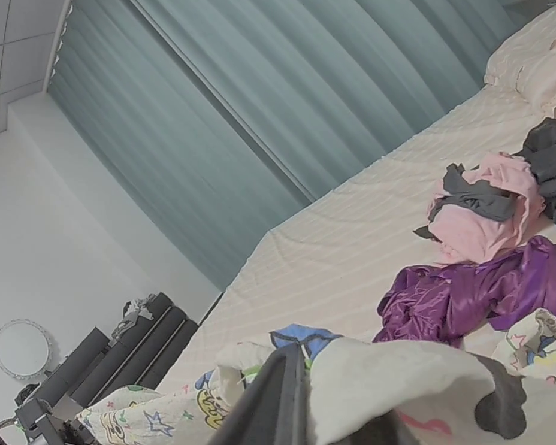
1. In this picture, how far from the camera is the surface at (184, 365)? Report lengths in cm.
120.4 centimeters
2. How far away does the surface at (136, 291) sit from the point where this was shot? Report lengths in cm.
295.3 centimeters
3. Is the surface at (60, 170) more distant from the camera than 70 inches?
Yep
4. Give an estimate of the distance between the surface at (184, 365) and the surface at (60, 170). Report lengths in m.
2.432 meters
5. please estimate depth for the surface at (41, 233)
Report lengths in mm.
2571 millimeters
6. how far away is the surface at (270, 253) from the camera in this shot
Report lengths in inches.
62.1 inches
